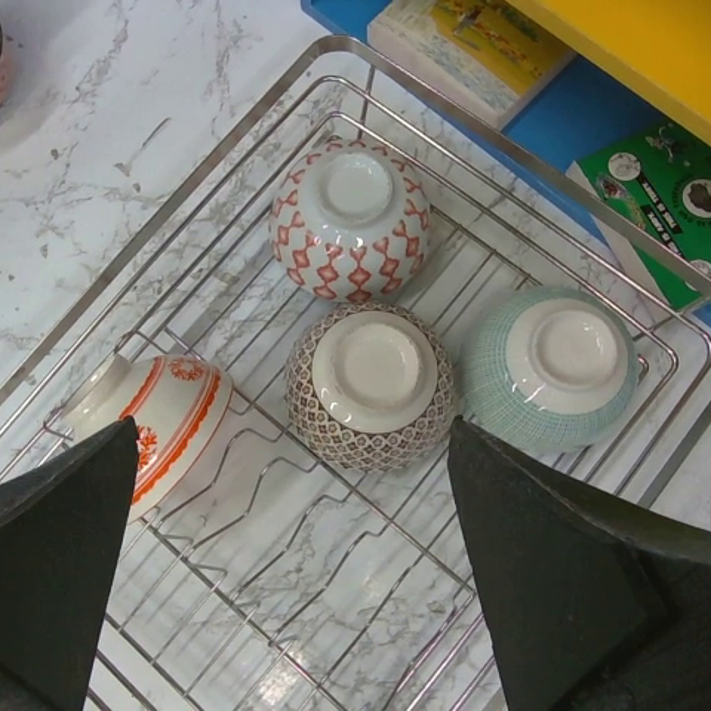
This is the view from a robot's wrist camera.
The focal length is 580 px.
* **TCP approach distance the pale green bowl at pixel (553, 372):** 12.7 cm.
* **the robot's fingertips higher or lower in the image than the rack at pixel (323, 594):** Higher.
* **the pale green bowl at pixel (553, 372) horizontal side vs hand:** Right.
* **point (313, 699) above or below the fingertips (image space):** Below.
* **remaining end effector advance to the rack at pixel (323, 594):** 5.2 cm.
